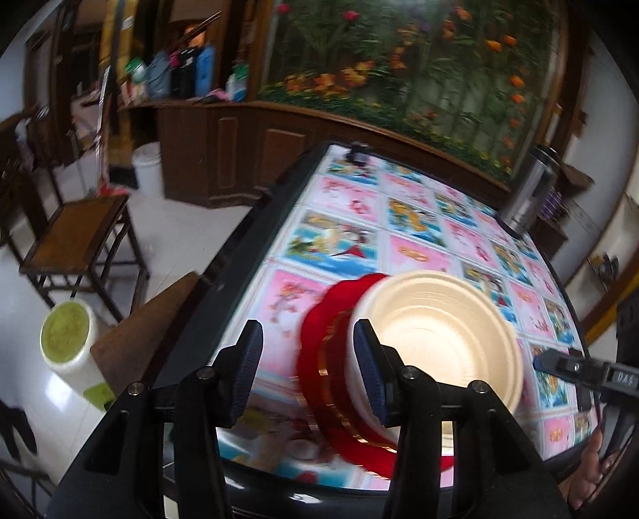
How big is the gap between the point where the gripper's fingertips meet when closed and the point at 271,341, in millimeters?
111

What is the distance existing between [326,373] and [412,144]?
1364 mm

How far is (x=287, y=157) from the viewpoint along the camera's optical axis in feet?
4.603

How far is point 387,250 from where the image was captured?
36.8 cm

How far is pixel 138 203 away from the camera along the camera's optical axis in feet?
4.938

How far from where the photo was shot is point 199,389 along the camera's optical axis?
0.218ft

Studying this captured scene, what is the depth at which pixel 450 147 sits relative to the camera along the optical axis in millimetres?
1176

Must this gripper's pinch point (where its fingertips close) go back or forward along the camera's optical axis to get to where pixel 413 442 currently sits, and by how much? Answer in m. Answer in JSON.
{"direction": "back", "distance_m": 0.085}

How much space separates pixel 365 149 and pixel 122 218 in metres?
0.959

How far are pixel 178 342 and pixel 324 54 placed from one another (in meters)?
1.484

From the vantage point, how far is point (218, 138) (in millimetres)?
1293

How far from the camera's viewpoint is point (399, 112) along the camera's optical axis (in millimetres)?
1164

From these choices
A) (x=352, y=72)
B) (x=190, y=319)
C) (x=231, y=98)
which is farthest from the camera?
(x=231, y=98)

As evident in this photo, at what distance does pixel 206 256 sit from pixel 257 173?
640 millimetres

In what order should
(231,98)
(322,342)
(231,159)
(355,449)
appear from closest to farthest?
1. (355,449)
2. (322,342)
3. (231,98)
4. (231,159)

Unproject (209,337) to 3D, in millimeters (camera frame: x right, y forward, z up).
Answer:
(-93, 213, -72)

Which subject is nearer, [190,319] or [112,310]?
[190,319]

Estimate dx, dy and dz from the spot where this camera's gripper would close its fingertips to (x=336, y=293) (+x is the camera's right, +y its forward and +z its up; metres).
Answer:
(0.028, 0.100, 0.005)

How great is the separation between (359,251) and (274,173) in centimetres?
129.7

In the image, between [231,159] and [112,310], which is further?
[231,159]

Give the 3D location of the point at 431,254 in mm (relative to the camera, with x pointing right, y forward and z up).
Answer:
(213, 385, 12)

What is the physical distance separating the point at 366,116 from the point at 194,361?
1437 mm

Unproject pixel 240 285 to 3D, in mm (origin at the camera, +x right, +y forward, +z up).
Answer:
(-75, 268, -26)

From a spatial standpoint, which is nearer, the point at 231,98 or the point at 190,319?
the point at 190,319

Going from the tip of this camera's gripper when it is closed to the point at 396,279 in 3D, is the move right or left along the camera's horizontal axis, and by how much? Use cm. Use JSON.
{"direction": "right", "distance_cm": 6.9}

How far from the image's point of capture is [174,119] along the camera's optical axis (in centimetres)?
117.1

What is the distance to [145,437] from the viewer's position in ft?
0.150
